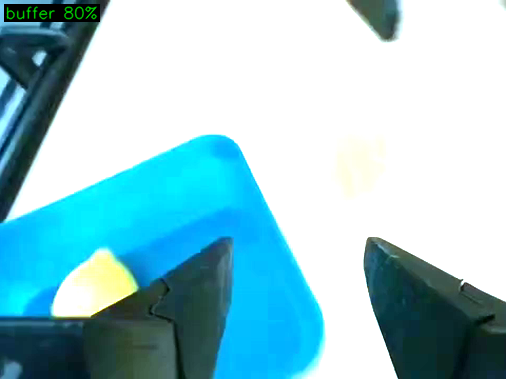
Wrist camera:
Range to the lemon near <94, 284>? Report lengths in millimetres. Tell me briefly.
The depth of the lemon near <94, 284> is 182 millimeters.
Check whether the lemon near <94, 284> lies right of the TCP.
no
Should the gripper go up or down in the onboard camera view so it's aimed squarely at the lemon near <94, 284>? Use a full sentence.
To point right at the lemon near <94, 284>, the image-frame shift for the gripper is down.
